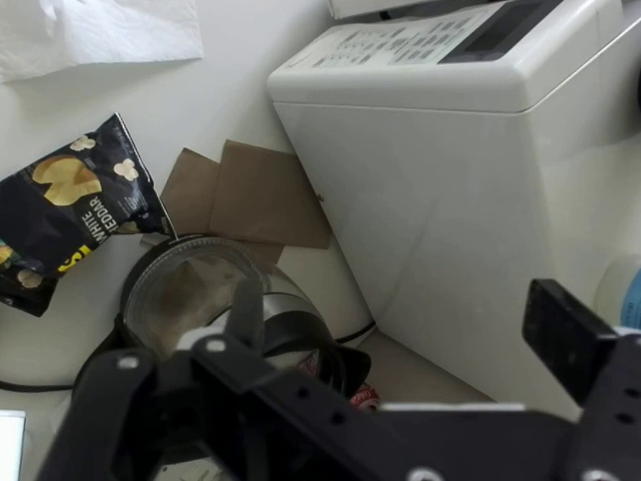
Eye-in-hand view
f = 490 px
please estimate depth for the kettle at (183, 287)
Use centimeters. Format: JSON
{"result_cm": 42.2}
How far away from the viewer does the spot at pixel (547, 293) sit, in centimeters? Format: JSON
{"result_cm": 14.9}
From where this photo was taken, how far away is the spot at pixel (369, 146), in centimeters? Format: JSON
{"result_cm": 42.1}
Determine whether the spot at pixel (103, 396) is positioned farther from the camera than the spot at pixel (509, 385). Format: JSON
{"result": false}
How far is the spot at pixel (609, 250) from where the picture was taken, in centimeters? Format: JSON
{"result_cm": 37.3}
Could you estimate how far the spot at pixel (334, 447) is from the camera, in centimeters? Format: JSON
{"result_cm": 7.7}
